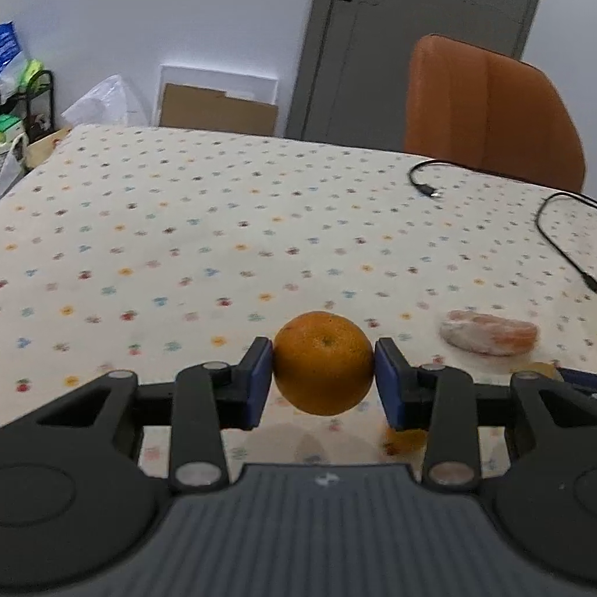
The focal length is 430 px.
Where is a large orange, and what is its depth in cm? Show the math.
Position in the image: (322, 356)
Opposite edges: (323, 312), (323, 415)
Apparent span = 415 - 312 = 103 px
Physical span ≈ 3.5 cm
Depth = focal length × physical span / apparent span = 430 × 3.5 / 103 = 14.6 cm
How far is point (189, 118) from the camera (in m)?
1.544
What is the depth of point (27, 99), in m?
1.282
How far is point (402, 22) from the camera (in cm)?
148.3
